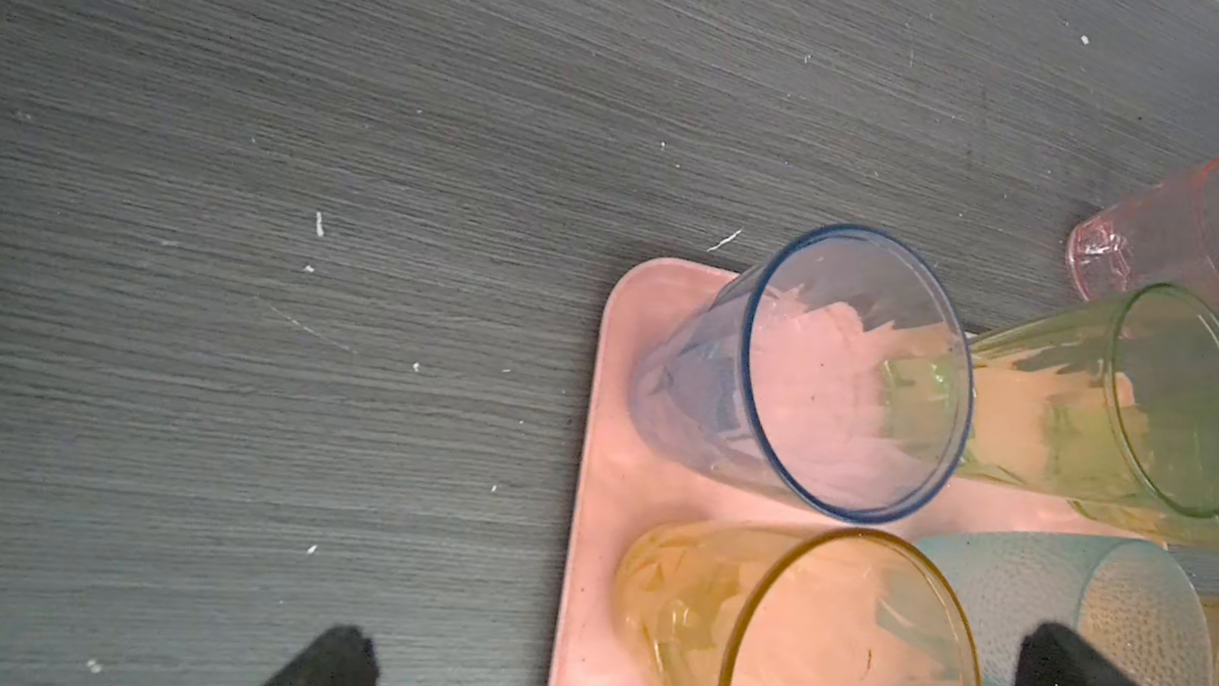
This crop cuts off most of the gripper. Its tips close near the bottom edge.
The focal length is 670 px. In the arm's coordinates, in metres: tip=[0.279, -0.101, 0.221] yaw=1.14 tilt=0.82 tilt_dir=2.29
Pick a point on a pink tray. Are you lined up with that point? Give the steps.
Pink tray: at (636, 491)
Where the gripper would land, going straight down: (483, 544)
Gap right in the image ≈ 0.066 m
Gap up in the image ≈ 0.019 m
Image right, in the arm's axes = (cos(yaw), sin(yaw)) = (cos(1.14), sin(1.14)) = (0.418, 0.909)
Image up, in the arm's axes = (-sin(yaw), cos(yaw)) = (-0.909, 0.418)
Move = gap right * image right + gap up * image up = 0.066 * (0.418, 0.909) + 0.019 * (-0.909, 0.418) = (0.010, 0.068) m
Goal = tip + move = (0.279, -0.101) + (0.010, 0.068) = (0.289, -0.033) m
Length of the move = sqrt(0.010^2 + 0.068^2) = 0.069 m
Lined up (within 0.02 m)? 0.069 >= 0.02, so no
